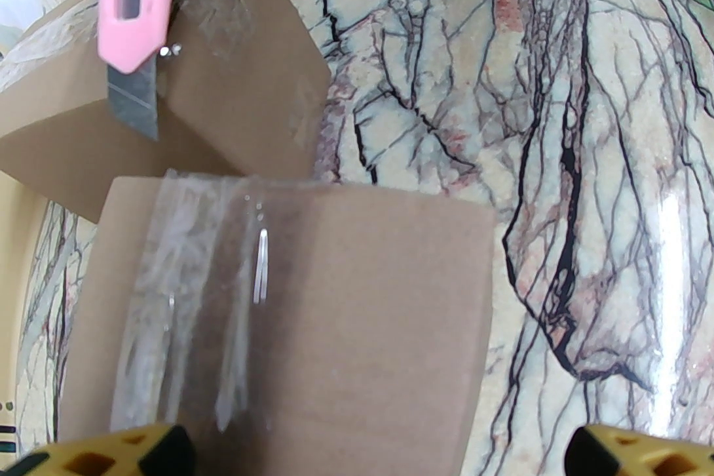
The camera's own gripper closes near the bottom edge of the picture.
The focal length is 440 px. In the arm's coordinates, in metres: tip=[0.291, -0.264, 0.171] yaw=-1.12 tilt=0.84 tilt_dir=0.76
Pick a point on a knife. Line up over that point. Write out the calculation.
Knife: pixel (135, 2)
Spot straight below the gripper: (357, 441)
Error right in the image ~ -0.054 m
Error up in the image ~ 0.112 m
Image right, in the arm's axes = (cos(yaw), sin(yaw)) = (cos(-1.12), sin(-1.12)) = (0.436, -0.900)
Image up, in the arm's axes = (-sin(yaw), cos(yaw)) = (0.900, 0.436)
Move = error right * image right + error up * image up = -0.054 * (0.436, -0.900) + 0.112 * (0.900, 0.436) = (0.077, 0.097) m
New position = tip + move = (0.291, -0.264) + (0.077, 0.097) = (0.368, -0.167) m
Length of the move = sqrt(0.077**2 + 0.097**2) = 0.124 m
Lined up before the move (within 0.02 m)? 0.124 >= 0.02, so no
